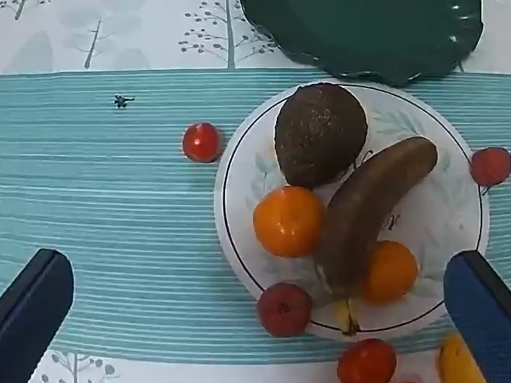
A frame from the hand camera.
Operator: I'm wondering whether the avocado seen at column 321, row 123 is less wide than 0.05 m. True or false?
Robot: false
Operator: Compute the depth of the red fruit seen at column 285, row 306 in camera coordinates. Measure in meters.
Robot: About 0.24 m.
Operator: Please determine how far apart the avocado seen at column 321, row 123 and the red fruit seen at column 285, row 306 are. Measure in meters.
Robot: Roughly 0.11 m in a straight line.
